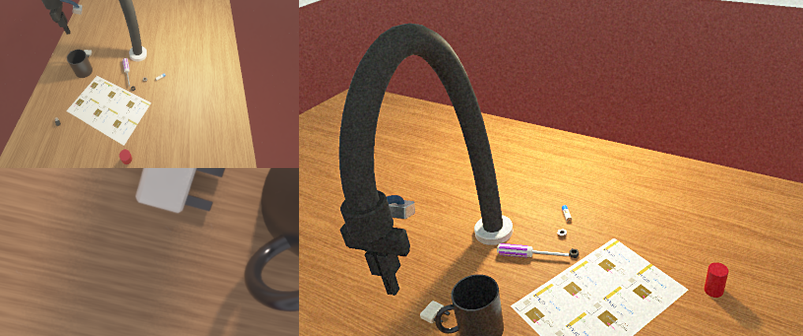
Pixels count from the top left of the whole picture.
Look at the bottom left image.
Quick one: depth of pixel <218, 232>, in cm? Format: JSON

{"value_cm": 24.1}

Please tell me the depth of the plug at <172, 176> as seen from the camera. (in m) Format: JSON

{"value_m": 0.212}

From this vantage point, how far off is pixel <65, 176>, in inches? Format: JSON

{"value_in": 8.7}

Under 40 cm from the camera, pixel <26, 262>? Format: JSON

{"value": true}

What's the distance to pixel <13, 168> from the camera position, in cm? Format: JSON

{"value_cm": 21.7}

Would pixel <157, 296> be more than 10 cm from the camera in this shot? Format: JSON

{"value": true}

